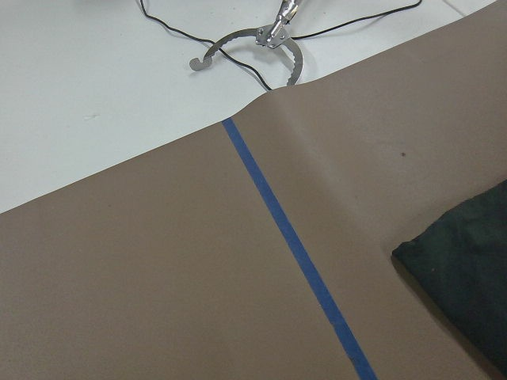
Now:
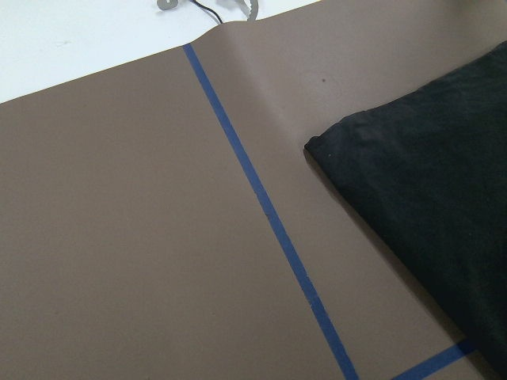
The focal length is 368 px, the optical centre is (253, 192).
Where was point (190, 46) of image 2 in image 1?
[231, 121]
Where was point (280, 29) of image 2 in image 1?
[340, 92]
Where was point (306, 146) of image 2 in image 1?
[395, 253]
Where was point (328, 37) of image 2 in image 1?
[402, 97]
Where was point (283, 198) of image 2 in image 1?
[371, 332]
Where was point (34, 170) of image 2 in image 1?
[49, 297]
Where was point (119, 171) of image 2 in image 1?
[151, 295]
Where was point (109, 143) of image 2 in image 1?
[139, 256]
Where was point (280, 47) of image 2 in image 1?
[341, 115]
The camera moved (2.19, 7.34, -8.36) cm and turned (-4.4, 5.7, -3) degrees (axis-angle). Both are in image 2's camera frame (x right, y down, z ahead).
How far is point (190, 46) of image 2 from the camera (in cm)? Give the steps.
In image 1: (231, 121)
Lens distortion: small
Without the rotation = (231, 121) rotated by (4.4, -5.7, 3) degrees = (198, 88)
Disparity in y = 88 - 46 = 42 px
Pixels from centre = 88 - 192 = -104 px
Depth = (focal length * move down - pixels from centre * move ahead) / disparity = (368 * 7.34 - (-104) * (-8.36)) / 42 = (2701.12 - 869.44) / 42 = 1831.68 / 42 = 43.6 cm
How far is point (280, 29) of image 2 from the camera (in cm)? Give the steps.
In image 1: (340, 92)
Lens distortion: small
Without the rotation = (340, 92) rotated by (4.4, -5.7, 3) degrees = (310, 67)
Disparity in y = 67 - 29 = 38 px
Pixels from centre = 67 - 192 = -125 px
Depth = (focal length * move down - pixels from centre * move ahead) / disparity = (368 * 7.34 - (-125) * (-8.36)) / 38 = (2701.12 - 1045) / 38 = 1656.12 / 38 = 43.6 cm
